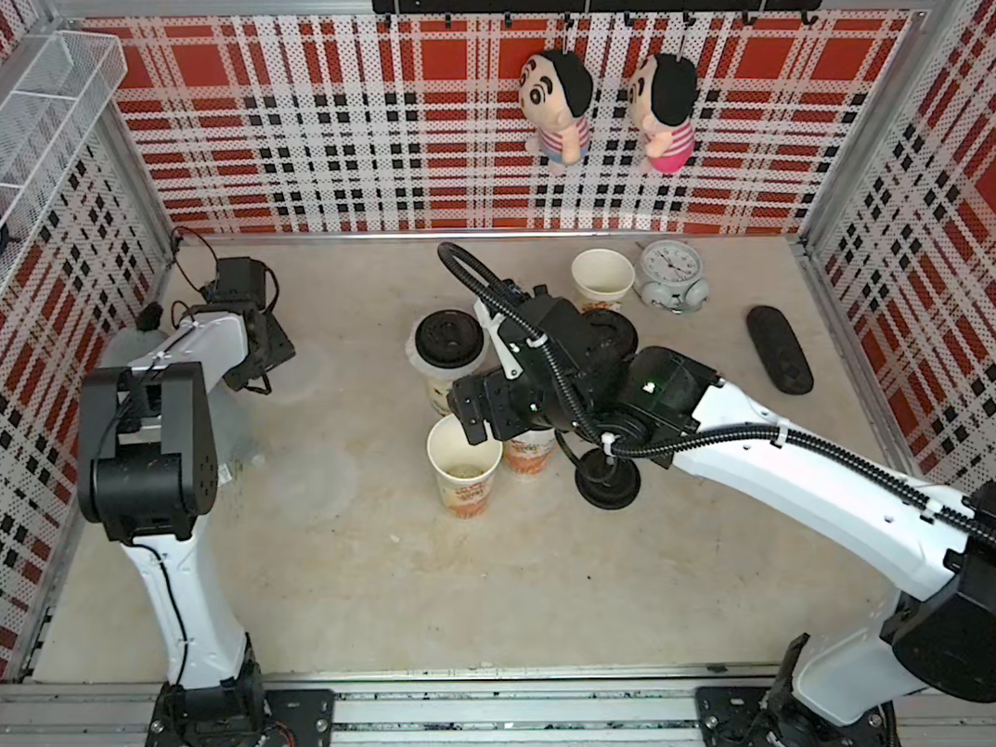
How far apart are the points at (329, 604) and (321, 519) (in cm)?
11.3
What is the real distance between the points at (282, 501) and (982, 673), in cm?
75.8
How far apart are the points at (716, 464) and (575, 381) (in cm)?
11.9
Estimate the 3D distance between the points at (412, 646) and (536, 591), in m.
0.165
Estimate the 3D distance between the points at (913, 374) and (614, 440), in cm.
75.5
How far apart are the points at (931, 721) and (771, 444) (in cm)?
56.2
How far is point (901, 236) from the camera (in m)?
1.036
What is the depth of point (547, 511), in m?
0.915
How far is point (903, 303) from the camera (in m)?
1.032
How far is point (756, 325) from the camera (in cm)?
107.7
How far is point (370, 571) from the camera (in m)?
0.860
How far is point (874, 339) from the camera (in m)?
1.108
